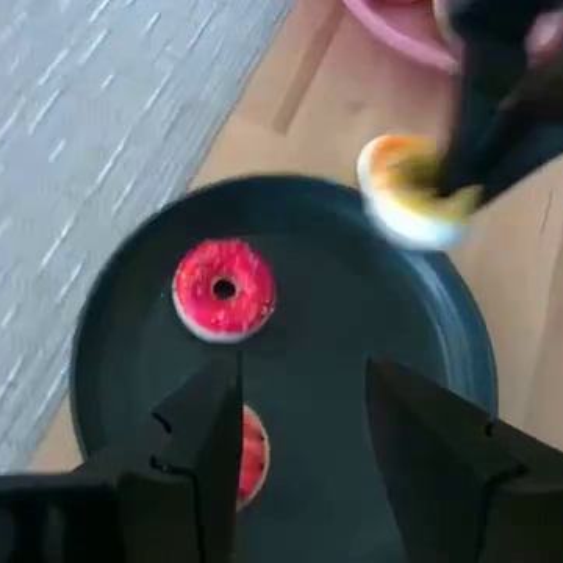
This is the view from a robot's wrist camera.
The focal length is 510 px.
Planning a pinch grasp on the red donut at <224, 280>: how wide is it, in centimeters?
about 5.2 cm
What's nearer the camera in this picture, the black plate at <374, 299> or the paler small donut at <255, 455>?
the paler small donut
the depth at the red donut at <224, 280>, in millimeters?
about 267 mm
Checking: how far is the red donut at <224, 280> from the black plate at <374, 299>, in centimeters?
about 8.6 cm
